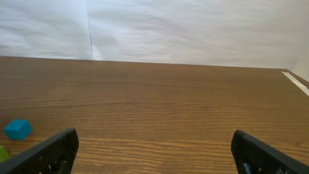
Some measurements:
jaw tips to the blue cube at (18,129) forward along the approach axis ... 5.6 in.
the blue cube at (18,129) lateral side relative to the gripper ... Left.
